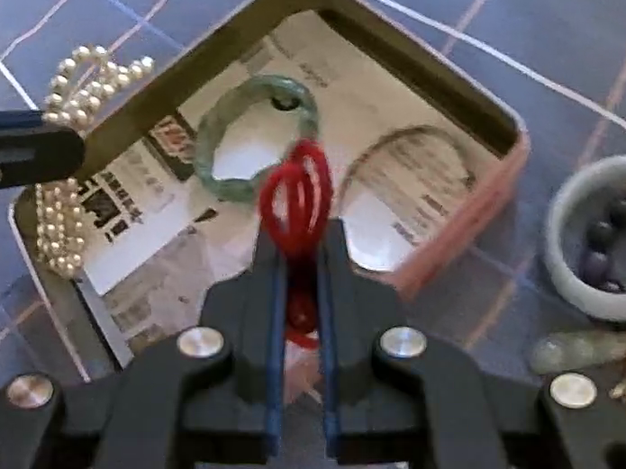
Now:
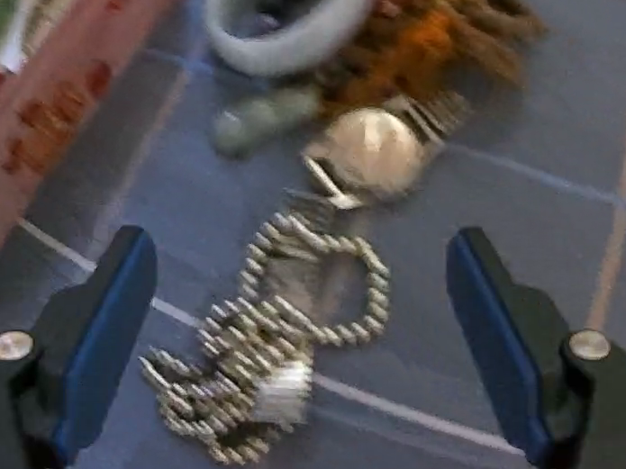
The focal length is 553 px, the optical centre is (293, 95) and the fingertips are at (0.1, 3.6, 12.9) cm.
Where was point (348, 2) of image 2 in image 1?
out of view
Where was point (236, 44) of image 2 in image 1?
[578, 285]
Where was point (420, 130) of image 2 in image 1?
out of view
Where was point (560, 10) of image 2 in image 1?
out of view
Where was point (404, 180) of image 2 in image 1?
out of view
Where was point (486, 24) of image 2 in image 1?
out of view
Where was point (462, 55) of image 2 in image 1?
out of view
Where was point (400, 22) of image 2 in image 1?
out of view
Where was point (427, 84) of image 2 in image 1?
out of view
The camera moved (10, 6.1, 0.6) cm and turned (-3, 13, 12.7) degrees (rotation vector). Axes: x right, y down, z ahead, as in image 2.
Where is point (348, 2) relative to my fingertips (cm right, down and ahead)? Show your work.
In image 1: out of view, so can't triangulate
Depth ~ 19.1 cm
Right of the camera = (x - centre x) * depth / focal length = (348 - 293) * 19.1 / 553 = 1.9 cm
Down from the camera = (y - centre y) * depth / focal length = (2 - 95) * 19.1 / 553 = -3.2 cm
From the fingertips = (right, down, depth) - fingertips = (1.9, -3.2, 19.1) - (0.1, 3.6, 12.9) = (1.8, -6.8, 6.2) cm
Between the fingers? no
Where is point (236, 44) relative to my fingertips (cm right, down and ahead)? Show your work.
In image 1: (578, 285)
Lens distortion: too large to triangulate
Depth ~ 20.4 cm
Right of the camera = (x - centre x) * depth / focal length = (236 - 293) * 20.4 / 553 = -2.1 cm
Down from the camera = (y - centre y) * depth / focal length = (44 - 95) * 20.4 / 553 = -1.9 cm
From the fingertips = (right, down, depth) - fingertips = (-2.1, -1.9, 20.4) - (0.1, 3.6, 12.9) = (-2.2, -5.5, 7.5) cm
Between the fingers? no
